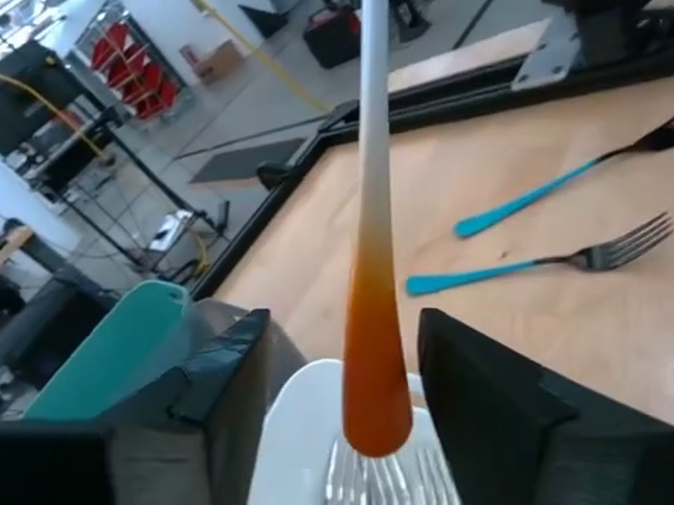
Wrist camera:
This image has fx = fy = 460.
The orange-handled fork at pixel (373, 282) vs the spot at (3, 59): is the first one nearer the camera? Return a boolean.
True
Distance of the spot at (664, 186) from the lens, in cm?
~30.9 centimetres.
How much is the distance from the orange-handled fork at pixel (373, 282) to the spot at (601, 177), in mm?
~311 millimetres.
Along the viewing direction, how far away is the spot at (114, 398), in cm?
~46.9 centimetres.
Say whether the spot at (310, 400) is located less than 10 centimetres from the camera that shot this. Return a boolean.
False
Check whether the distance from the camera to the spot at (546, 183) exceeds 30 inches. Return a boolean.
False
